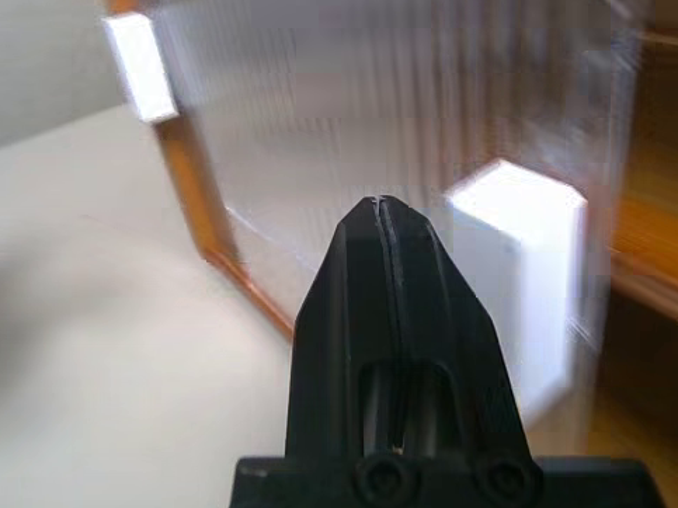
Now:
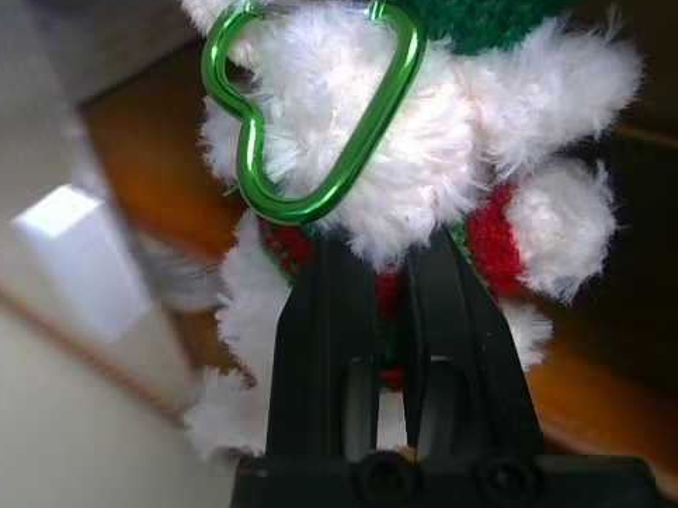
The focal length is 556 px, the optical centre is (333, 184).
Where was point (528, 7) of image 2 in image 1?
moved
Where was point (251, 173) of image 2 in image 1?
moved
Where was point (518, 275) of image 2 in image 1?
on the gripper
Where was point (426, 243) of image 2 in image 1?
moved
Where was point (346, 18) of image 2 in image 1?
out of view
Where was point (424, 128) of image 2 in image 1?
out of view
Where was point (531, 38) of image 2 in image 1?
out of view
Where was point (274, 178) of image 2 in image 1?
moved
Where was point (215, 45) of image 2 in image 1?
moved
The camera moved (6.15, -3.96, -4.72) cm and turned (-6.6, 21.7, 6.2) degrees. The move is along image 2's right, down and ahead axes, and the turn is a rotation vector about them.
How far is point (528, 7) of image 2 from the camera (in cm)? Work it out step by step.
Match in image 1: it moved, so can't triangulate
Depth by eye ≈ 8.1 cm
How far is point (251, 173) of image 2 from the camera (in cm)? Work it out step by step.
Match in image 1: it moved, so can't triangulate
Depth by eye ≈ 9.0 cm
